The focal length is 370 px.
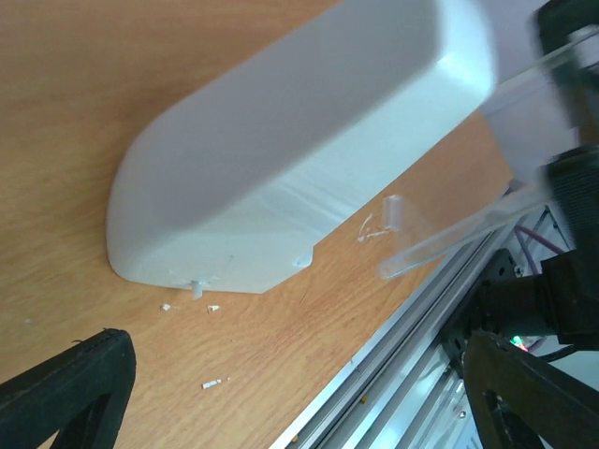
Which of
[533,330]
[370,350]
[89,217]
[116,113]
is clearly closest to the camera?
[89,217]

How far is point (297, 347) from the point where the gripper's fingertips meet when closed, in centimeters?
18.3

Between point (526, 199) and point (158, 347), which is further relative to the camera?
point (158, 347)

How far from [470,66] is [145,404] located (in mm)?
221

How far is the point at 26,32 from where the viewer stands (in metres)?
0.22

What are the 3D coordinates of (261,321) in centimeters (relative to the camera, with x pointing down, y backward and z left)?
(7.0, -25.8, 2.5)

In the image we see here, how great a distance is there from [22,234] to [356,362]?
9.73 inches

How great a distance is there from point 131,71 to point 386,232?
25.9cm

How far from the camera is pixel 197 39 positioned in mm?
293

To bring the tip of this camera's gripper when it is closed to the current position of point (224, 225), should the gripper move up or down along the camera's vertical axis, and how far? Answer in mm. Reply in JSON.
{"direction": "up", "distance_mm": 32}

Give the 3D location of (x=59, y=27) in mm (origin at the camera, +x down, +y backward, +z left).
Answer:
(-125, -233, 152)

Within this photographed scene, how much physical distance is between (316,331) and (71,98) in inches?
9.09

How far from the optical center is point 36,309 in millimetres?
186

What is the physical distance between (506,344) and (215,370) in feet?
0.62

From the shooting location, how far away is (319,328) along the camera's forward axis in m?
0.28

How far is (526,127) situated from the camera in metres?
0.58

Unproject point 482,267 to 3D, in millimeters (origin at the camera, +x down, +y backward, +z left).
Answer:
(56, -443, -226)

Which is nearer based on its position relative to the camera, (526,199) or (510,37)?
(526,199)

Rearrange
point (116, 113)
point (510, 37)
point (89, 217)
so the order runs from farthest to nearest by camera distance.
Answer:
point (510, 37), point (116, 113), point (89, 217)

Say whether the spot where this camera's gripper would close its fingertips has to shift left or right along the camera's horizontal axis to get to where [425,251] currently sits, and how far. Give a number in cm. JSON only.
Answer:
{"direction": "right", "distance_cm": 5.5}

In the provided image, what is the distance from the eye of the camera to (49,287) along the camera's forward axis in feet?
0.63

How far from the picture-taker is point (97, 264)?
208 millimetres

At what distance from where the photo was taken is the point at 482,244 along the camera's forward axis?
479mm

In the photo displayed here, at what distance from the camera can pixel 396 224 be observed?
1.232 ft

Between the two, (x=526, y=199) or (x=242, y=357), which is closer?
(x=526, y=199)

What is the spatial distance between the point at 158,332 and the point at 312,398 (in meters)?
0.12

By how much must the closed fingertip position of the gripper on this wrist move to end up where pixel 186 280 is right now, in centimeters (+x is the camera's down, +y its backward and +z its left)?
(0.0, -11.8, 6.5)
